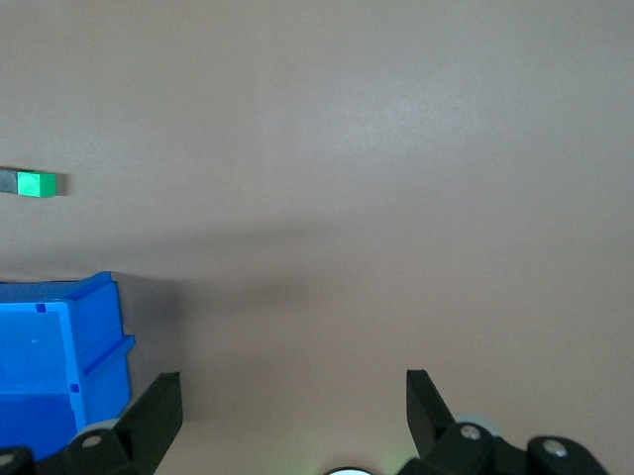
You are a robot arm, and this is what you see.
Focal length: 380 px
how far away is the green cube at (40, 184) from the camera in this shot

Roughly 57.9 cm

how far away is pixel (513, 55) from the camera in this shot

Roughly 55.3 cm

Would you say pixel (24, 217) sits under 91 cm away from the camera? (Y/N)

Y

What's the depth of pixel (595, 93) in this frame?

Roughly 55.8 cm

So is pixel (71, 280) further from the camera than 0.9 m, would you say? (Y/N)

N

